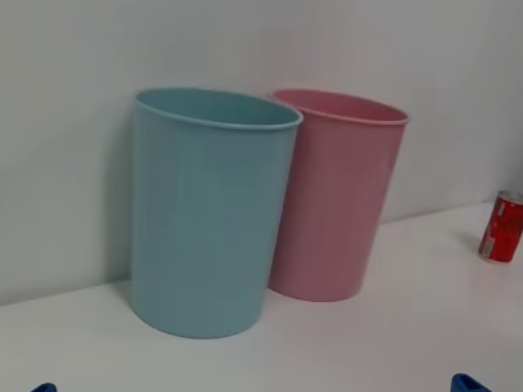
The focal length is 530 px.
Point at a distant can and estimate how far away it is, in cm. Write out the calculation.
Pixel: (506, 226)
Endpoints: (493, 262), (517, 195)
Apparent size = sqrt((517 - 493)^2 + (262 - 195)^2) = 71 px
Actual size: about 11.0 cm
Distance from the camera = focal length * actual size / apparent size = 530 * 11.0 / 71 = 82.1 cm
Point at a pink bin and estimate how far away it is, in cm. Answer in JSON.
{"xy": [337, 196], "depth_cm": 57.7}
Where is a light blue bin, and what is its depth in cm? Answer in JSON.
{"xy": [207, 210], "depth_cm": 47.0}
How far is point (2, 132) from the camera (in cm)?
48.1
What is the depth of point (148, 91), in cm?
53.6
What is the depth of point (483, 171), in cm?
101.4
